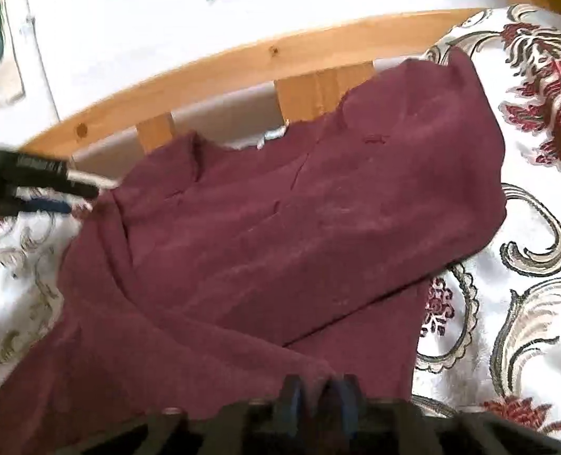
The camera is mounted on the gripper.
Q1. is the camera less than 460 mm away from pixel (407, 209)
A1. yes

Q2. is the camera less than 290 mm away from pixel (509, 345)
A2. yes

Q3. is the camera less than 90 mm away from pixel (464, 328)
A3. no

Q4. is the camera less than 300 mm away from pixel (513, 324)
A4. yes

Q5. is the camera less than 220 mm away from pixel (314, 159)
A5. no

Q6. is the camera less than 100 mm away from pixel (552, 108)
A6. no

